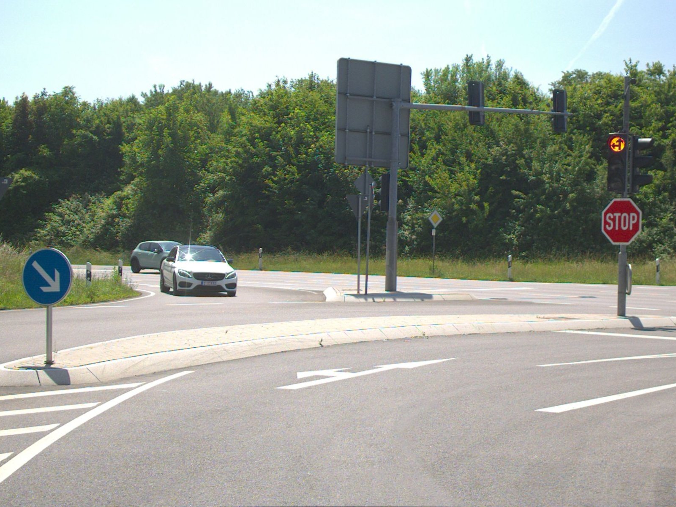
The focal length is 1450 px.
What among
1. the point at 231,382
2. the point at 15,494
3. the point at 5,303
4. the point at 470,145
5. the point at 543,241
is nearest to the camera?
the point at 15,494

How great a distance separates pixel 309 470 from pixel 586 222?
64.9 metres

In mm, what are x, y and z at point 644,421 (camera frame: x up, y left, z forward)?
(-1388, -2555, 12070)

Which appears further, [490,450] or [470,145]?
[470,145]

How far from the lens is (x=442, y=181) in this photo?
78667mm

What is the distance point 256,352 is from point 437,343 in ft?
12.9

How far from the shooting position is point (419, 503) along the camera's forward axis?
8159 mm

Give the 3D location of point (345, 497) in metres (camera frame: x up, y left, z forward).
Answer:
(-1.38, -0.04, 8.27)

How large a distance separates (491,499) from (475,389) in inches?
235

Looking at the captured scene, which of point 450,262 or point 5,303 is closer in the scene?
point 5,303

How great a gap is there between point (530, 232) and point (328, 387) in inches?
2361

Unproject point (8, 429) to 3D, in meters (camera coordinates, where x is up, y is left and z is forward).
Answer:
(-1.33, 2.51, 11.02)

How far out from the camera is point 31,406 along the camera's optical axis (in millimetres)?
12658

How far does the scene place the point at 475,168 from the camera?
77.1m

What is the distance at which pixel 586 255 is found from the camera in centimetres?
7188

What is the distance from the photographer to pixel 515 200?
76569 millimetres

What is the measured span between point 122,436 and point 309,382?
4.64m

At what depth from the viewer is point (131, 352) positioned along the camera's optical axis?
1681 cm

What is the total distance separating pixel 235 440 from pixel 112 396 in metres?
3.30

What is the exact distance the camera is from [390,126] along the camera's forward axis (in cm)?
4176

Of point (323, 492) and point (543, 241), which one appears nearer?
point (323, 492)

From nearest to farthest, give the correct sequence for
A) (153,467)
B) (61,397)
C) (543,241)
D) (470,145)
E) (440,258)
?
(153,467) < (61,397) < (440,258) < (543,241) < (470,145)

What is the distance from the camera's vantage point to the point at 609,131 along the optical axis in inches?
3061
